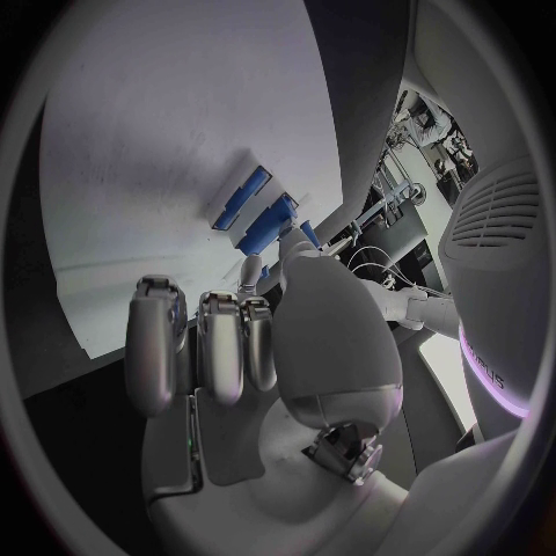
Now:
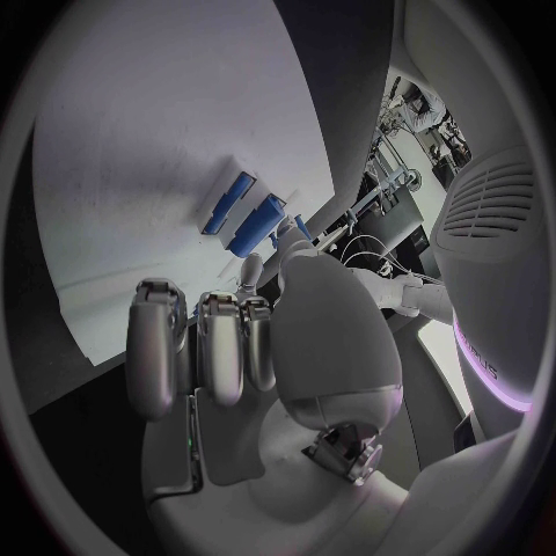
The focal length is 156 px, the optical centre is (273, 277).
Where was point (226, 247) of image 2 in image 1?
[236, 245]
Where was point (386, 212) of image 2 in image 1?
[390, 225]
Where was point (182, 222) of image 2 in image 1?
[192, 215]
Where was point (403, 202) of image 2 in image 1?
[408, 215]
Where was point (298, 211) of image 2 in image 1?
[307, 216]
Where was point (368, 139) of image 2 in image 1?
[379, 149]
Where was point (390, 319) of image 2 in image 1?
[394, 330]
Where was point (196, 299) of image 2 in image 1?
[197, 299]
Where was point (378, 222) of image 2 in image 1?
[382, 235]
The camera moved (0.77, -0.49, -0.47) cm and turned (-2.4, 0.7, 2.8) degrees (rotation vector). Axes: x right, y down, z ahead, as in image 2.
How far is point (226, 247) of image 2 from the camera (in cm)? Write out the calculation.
Match in image 1: (236, 245)
Lens distortion: small
Without the rotation = (236, 245) rotated by (2.4, -0.7, -2.8) degrees = (232, 240)
Shift in y = 240 - 247 = -7 px, too small to triangulate
Estimated depth ~ 15.3 cm
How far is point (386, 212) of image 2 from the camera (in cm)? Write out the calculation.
Match in image 1: (390, 225)
Lens distortion: too large to triangulate
Estimated depth ~ 123.3 cm
